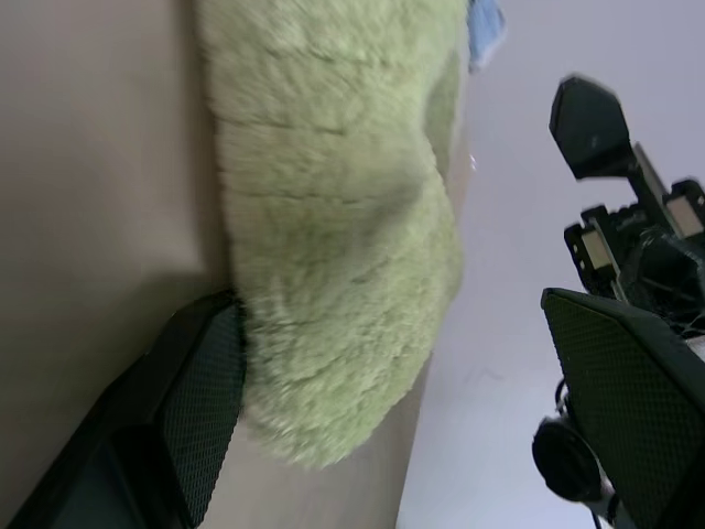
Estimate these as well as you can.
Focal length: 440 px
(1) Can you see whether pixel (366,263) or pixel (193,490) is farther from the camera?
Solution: Pixel (366,263).
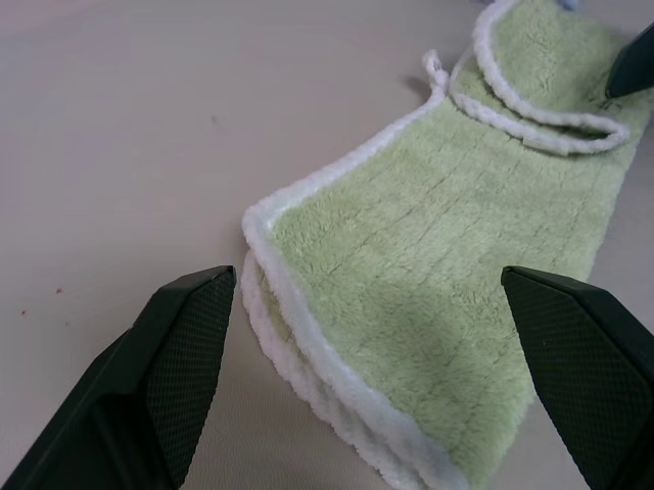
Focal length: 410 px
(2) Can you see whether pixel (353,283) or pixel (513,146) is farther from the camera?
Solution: Pixel (513,146).
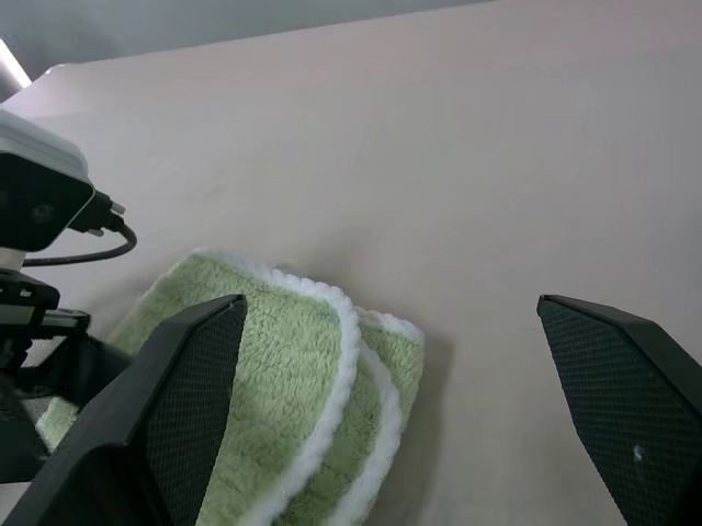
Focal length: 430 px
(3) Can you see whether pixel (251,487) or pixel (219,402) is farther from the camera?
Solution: Pixel (251,487).
